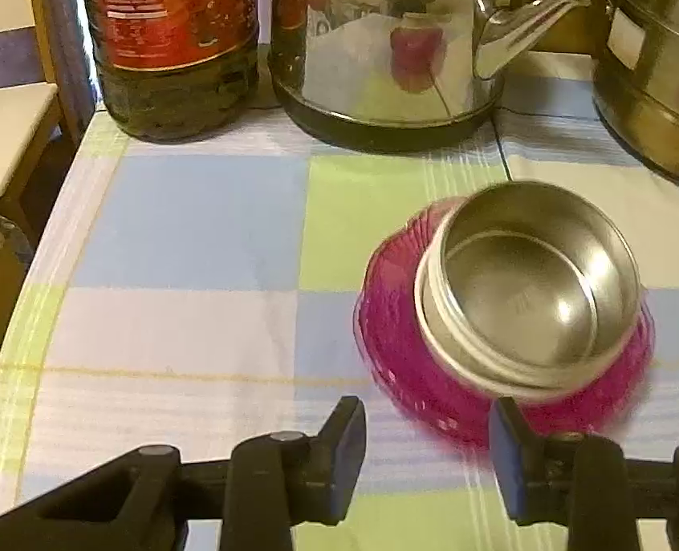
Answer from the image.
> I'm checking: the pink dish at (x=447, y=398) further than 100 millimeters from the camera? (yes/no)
Yes
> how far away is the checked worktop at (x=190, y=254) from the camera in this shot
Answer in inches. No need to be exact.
17 inches
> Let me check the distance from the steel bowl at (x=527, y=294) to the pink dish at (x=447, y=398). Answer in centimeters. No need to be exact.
8 centimeters
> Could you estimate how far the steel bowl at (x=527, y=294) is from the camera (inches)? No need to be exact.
13 inches
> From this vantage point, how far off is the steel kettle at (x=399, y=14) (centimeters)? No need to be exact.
43 centimeters
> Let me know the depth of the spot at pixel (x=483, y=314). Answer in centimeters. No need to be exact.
33 centimeters
